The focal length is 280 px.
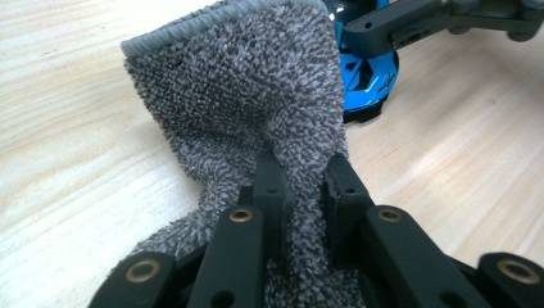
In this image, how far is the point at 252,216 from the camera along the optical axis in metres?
0.066

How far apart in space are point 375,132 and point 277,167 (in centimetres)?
9.7

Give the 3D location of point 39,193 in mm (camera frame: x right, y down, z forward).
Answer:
(-95, 16, 112)

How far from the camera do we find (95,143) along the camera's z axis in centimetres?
12.4

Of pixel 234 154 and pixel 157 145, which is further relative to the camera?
pixel 157 145

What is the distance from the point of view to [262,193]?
0.071 m

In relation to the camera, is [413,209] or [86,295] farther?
[413,209]

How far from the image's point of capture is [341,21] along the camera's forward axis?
5.90 inches

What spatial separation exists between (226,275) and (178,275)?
0.048 feet

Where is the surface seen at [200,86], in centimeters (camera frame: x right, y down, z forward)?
(-2.2, -2.1, 8.7)

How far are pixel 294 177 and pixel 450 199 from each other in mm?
119

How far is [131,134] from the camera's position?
129 millimetres

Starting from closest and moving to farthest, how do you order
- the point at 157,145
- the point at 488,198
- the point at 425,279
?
the point at 425,279 → the point at 157,145 → the point at 488,198

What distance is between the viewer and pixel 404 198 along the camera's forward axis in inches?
5.77

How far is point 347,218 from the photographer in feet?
0.234

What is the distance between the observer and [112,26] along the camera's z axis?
0.149 m

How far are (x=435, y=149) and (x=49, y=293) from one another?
19.6 cm
